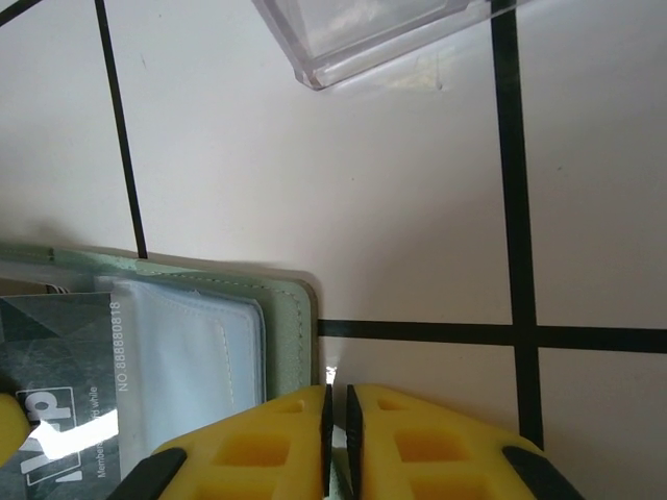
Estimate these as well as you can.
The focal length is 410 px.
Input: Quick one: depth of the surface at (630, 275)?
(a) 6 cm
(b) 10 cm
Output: (a)
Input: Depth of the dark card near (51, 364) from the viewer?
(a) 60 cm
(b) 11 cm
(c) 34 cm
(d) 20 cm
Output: (b)
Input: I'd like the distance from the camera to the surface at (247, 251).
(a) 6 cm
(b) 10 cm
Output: (b)
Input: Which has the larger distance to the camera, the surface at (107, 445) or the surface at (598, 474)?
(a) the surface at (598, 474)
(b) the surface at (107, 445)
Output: (b)
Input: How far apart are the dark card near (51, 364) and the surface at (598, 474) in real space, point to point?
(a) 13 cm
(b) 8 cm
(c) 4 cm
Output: (a)
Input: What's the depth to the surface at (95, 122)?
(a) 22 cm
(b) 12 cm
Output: (b)
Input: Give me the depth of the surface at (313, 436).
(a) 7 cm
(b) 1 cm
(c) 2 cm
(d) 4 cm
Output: (a)
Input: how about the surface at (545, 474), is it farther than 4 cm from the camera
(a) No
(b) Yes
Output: (b)
